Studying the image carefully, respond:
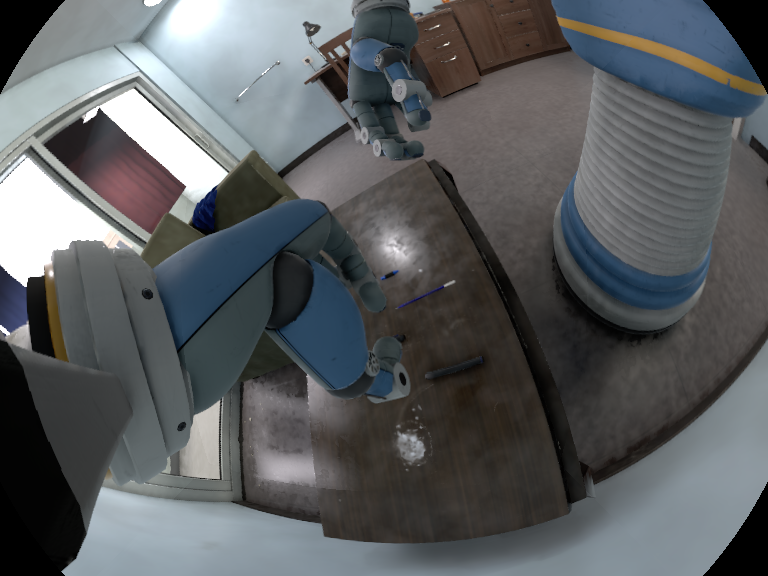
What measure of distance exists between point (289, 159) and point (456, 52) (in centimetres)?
205.7

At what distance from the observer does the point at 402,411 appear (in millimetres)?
402

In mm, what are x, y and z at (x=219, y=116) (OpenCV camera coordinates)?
(-1730, -1804, 1915)

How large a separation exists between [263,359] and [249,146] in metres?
2.446

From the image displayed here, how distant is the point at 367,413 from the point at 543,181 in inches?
44.89

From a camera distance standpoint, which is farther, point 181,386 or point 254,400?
point 254,400

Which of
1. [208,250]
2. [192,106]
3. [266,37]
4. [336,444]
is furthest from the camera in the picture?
[192,106]

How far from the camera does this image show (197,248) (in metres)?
0.080

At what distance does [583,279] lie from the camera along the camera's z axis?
0.576 m

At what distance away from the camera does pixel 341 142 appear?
90.73 inches

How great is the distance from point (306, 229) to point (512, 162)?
1301 mm

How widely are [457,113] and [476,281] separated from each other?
67.62 inches

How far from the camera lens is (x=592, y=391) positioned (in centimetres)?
53.4

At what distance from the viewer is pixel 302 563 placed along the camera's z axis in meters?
0.304

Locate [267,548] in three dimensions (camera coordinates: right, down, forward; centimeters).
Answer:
(-29.1, 65.1, 36.2)

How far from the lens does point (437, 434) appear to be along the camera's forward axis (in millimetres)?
354

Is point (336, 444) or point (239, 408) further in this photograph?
point (239, 408)

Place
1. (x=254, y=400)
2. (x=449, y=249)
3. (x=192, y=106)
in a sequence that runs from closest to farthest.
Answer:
(x=449, y=249)
(x=254, y=400)
(x=192, y=106)

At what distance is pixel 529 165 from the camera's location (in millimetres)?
1015

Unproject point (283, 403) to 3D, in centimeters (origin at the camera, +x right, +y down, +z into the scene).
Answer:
(-48.3, 55.5, 109.7)

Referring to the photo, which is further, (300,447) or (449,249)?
(300,447)

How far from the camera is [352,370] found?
142 millimetres

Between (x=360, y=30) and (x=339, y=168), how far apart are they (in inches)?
74.16
